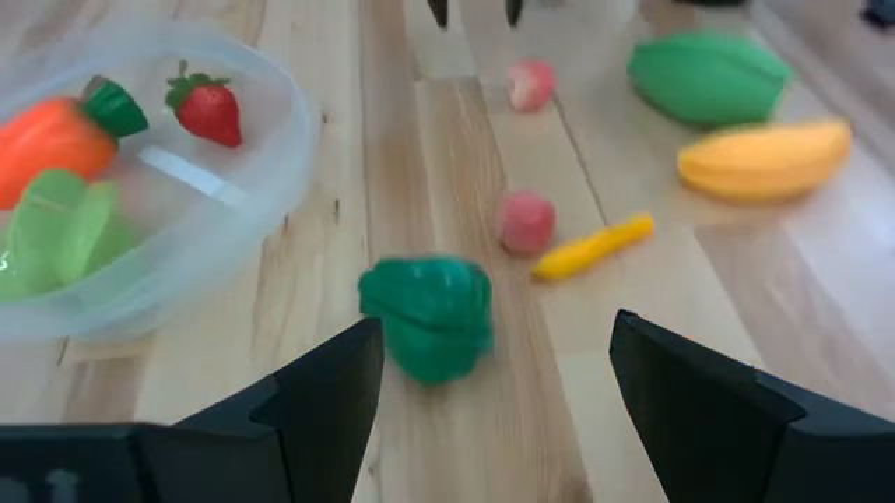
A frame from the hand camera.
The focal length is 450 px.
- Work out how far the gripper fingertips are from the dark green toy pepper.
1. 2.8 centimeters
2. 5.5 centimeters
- 2
